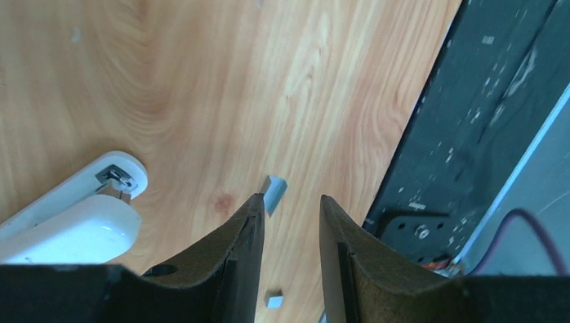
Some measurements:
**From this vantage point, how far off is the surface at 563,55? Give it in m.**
0.238 m

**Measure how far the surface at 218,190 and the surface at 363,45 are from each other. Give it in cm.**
12.6 cm

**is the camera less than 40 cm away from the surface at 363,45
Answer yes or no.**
yes

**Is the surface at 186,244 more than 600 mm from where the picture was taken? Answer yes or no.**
no

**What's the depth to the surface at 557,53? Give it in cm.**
23.6 cm

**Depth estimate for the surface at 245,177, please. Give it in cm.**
23.1 cm

